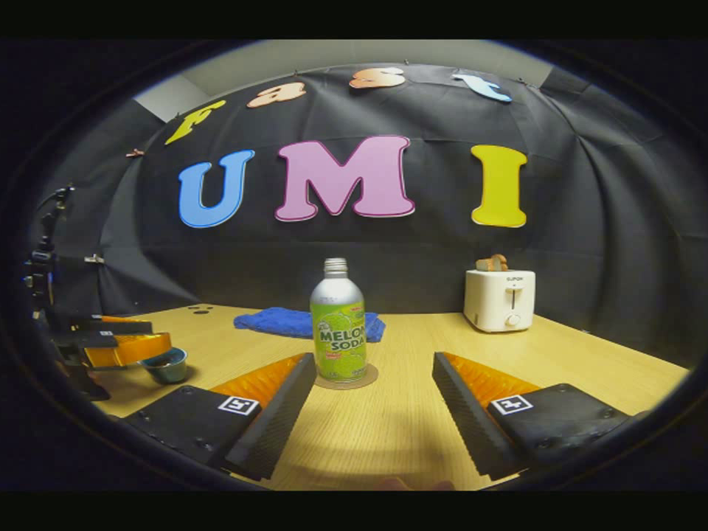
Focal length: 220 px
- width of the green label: 0.060 metres
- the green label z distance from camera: 0.240 metres
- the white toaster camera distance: 0.384 metres
